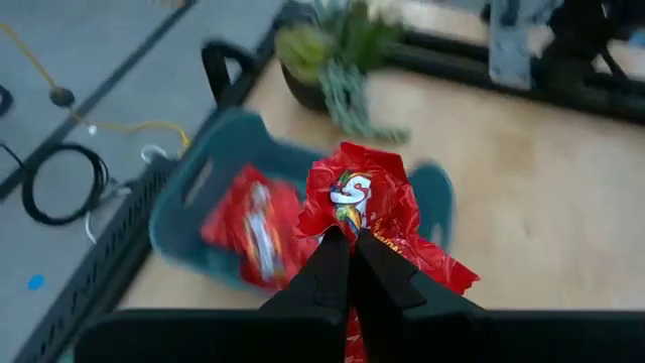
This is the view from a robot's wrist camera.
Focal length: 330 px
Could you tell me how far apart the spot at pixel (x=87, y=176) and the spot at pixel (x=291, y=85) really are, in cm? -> The estimated distance from the spot at pixel (x=291, y=85) to the spot at pixel (x=87, y=176) is 127.0 cm.
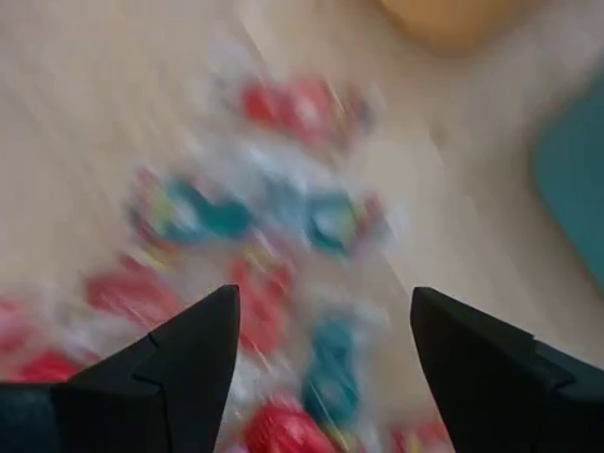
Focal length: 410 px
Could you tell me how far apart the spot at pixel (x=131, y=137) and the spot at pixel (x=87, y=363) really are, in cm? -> The estimated distance from the spot at pixel (x=87, y=363) to the spot at pixel (x=131, y=137) is 9.7 cm.
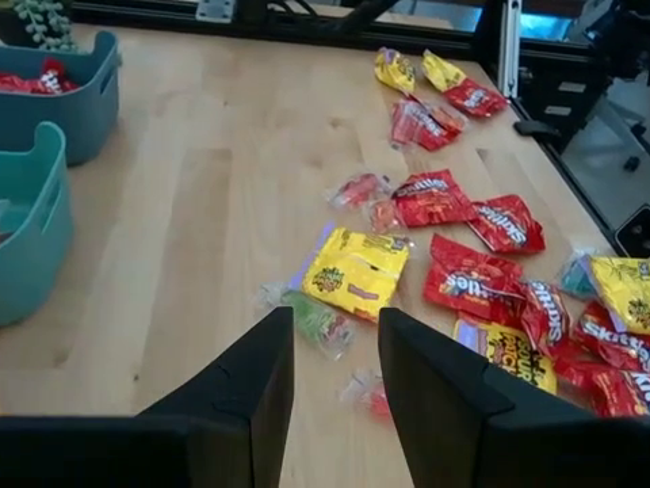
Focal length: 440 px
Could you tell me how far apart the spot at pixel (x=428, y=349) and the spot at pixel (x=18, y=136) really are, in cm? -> The estimated distance from the spot at pixel (x=18, y=136) to the spot at pixel (x=428, y=349) is 40.6 cm.
